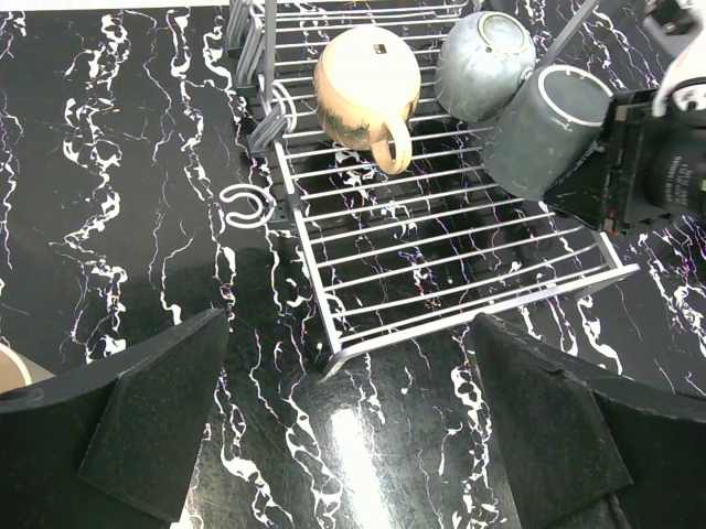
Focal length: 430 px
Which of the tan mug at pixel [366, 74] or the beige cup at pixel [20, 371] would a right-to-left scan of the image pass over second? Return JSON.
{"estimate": "the beige cup"}
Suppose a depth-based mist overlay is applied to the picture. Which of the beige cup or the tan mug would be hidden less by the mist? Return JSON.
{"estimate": "the beige cup"}
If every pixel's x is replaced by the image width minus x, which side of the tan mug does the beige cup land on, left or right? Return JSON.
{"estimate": "right"}
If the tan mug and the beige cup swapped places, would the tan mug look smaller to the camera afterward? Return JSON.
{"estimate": "no"}
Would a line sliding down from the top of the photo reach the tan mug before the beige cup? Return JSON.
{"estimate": "yes"}
